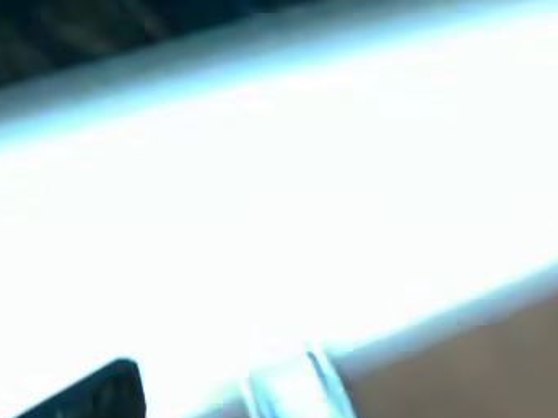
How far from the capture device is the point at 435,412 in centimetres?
60.6

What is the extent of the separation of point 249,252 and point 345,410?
7.66 inches

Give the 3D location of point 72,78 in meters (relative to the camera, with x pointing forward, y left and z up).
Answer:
(0.453, 0.164, 0.105)

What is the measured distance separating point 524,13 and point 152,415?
591mm

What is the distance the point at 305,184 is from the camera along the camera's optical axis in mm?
532

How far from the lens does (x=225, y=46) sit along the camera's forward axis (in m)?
0.480

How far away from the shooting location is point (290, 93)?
48.9 cm

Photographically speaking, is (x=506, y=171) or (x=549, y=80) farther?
(x=506, y=171)

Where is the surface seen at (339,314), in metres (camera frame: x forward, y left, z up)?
(0.613, -0.072, -0.123)

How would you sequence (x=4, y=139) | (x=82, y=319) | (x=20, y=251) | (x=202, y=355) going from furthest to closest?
(x=202, y=355)
(x=82, y=319)
(x=20, y=251)
(x=4, y=139)

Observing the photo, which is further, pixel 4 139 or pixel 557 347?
pixel 557 347

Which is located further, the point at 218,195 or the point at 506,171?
the point at 506,171

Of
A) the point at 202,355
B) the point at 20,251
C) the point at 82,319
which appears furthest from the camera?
the point at 202,355

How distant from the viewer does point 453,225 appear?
595mm

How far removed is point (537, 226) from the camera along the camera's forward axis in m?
0.623

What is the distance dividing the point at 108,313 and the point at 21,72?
0.235m

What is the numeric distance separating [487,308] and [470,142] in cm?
25.5

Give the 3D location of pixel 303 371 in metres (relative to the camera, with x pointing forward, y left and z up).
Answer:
(0.608, -0.030, -0.186)

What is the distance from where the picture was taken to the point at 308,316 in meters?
0.606

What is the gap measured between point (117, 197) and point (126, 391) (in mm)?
424

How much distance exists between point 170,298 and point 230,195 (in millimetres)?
127

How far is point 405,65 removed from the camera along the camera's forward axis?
1.640 feet

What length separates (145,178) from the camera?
49.9 cm
